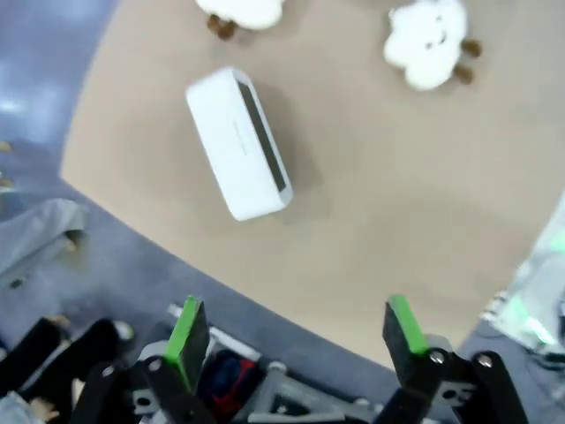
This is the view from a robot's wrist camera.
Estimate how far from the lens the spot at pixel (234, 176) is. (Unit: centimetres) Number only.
27

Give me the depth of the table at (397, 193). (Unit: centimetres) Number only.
31

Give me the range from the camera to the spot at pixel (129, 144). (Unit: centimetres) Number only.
35

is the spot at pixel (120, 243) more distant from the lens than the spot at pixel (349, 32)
yes

